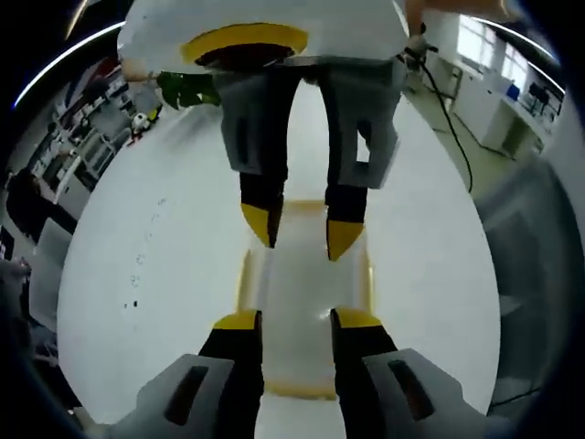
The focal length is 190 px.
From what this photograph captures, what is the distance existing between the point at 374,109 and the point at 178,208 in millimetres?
349

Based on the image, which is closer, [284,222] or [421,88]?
[284,222]

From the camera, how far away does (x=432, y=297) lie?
0.612ft

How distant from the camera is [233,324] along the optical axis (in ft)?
0.277

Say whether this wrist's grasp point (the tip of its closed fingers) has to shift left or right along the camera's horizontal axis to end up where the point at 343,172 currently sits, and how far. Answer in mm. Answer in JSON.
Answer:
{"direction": "right", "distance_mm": 25}

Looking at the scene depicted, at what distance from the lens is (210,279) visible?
235 mm

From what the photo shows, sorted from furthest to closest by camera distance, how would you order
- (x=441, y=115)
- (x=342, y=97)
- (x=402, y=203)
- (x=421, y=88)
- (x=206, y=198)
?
1. (x=421, y=88)
2. (x=441, y=115)
3. (x=206, y=198)
4. (x=402, y=203)
5. (x=342, y=97)

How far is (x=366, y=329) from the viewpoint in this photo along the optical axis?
0.075m

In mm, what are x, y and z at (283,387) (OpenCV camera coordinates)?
(-15, 187, 157)

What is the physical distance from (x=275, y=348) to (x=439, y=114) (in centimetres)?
297.3

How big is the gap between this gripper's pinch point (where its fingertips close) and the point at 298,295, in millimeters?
98

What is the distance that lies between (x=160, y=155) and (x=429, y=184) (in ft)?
2.119

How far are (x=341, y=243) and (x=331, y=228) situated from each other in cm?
1.4

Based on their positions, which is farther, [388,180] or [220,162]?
[220,162]

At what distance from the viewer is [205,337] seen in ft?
0.636

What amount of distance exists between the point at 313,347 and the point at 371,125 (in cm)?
21.1

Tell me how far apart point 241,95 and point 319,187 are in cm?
22.0

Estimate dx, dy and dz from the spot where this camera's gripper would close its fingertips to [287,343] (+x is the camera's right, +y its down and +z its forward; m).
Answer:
(-0.009, 0.087, 0.062)

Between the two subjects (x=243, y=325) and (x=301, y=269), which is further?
(x=301, y=269)

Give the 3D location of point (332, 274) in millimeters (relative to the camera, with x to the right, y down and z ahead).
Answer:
(41, 65, 223)

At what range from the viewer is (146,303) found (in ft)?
0.719

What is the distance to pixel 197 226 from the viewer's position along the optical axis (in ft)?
0.923

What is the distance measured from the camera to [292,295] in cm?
21.5

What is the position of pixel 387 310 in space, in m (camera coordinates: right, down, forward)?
(0.104, 0.105, 0.191)

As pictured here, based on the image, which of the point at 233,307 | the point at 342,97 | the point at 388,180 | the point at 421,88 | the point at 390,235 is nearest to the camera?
the point at 342,97

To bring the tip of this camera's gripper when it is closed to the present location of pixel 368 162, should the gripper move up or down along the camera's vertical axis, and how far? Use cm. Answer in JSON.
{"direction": "up", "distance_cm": 7.8}

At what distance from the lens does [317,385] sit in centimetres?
15.5
